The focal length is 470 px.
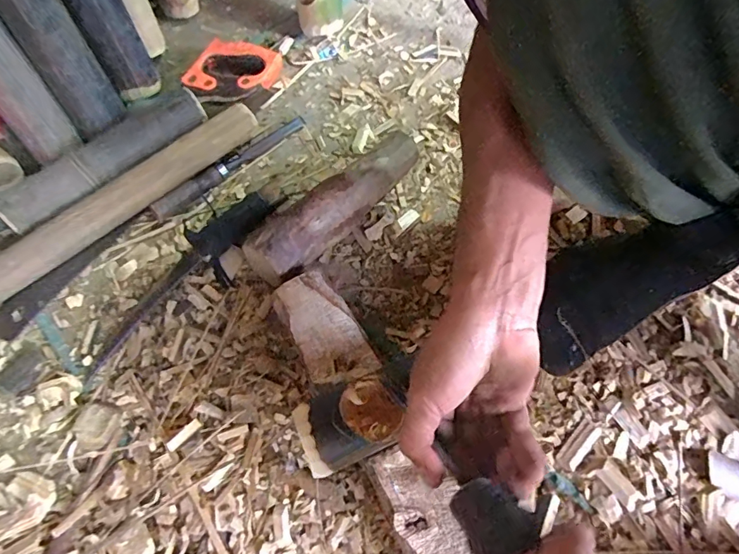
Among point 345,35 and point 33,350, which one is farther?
point 345,35

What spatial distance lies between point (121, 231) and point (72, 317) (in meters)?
0.12

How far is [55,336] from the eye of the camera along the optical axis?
1.656 feet

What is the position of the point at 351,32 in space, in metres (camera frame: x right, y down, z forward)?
(-0.029, -0.382, 0.726)

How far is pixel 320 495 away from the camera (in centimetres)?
44.7

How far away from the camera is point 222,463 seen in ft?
1.48

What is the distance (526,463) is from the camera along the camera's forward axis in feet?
1.03

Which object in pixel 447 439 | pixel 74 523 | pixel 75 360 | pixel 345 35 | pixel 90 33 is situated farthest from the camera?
pixel 345 35

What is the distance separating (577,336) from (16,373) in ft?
1.87

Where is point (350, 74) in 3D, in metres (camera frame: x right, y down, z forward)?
(-0.029, -0.306, 0.701)

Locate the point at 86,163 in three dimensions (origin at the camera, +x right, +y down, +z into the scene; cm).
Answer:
(-33.9, -13.6, 54.7)

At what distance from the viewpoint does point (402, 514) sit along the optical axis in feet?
1.34

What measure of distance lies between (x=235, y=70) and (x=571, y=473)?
2.181ft

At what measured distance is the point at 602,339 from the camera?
41.7cm

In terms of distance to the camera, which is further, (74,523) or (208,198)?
(208,198)

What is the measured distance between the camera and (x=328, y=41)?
28.17 inches

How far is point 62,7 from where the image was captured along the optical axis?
512 millimetres

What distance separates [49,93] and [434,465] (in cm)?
58.4

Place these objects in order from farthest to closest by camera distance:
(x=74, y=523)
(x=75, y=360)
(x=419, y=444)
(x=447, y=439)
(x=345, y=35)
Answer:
(x=345, y=35), (x=75, y=360), (x=74, y=523), (x=447, y=439), (x=419, y=444)

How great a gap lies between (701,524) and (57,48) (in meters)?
0.84

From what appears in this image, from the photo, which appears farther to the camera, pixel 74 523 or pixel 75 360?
pixel 75 360

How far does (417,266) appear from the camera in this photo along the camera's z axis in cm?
57.1

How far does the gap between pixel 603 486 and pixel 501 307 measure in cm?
28.7
